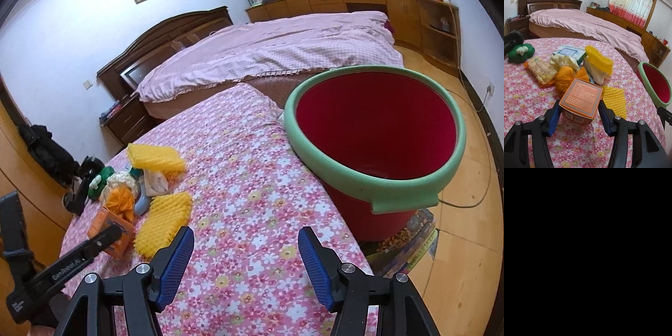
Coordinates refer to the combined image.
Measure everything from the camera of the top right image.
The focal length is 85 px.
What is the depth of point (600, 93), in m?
0.108
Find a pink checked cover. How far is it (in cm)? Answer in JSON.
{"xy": [589, 25], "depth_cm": 84.4}
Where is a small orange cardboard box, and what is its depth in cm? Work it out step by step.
Position in the image: (582, 99)
Endpoints: (563, 95), (597, 108)
Size in pixels = sqrt((597 - 563)**2 + (108 - 95)**2) = 36 px
Physical size ~ 4.3 cm
Depth = focal length * physical size / size in pixels = 85 * 4.3 / 36 = 10.2 cm
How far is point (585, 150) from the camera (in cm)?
10.1
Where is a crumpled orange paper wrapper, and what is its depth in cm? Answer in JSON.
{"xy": [568, 78], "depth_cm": 15.7}
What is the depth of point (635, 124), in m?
0.067
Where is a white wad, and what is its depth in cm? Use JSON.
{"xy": [563, 61], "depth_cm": 17.4}
